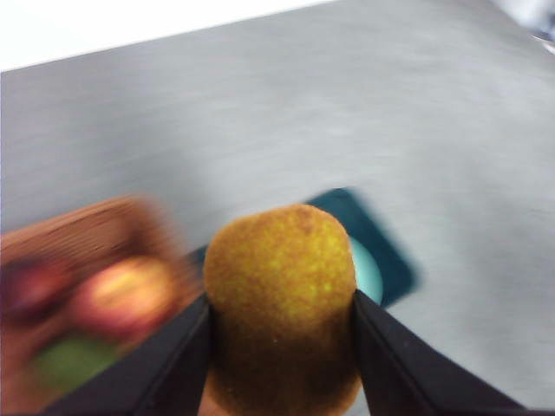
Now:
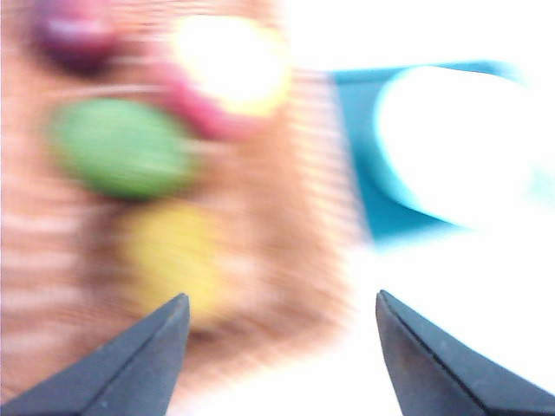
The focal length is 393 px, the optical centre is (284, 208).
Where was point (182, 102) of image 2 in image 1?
[102, 329]
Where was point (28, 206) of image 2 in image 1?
out of view
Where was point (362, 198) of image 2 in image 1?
hidden
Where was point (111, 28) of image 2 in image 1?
[46, 293]
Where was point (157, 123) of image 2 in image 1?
[87, 350]
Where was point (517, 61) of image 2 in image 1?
[357, 183]
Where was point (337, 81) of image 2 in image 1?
hidden
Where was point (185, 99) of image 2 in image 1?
[103, 326]
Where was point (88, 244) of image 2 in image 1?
out of view
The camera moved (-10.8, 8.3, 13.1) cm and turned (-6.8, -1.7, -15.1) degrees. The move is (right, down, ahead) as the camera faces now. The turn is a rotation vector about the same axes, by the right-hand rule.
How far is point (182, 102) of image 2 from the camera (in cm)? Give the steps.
In image 1: (102, 329)
Lens distortion: small
Corrected for the turn = (102, 329) rotated by (6.8, 1.7, 15.1) degrees = (101, 231)
Shift in y = 231 - 102 = 129 px
Pixels from centre = 231 - 208 = 23 px
Depth = (focal length * move down - pixels from centre * move ahead) / shift = (393 * 8.3 - 23 * 13.1) / 129 = (3261.9 - 301.3) / 129 = 2960.6 / 129 = 23.0 cm
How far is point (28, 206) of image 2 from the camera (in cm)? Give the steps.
In image 1: out of view, so can't triangulate
Depth ≈ 22.2 cm
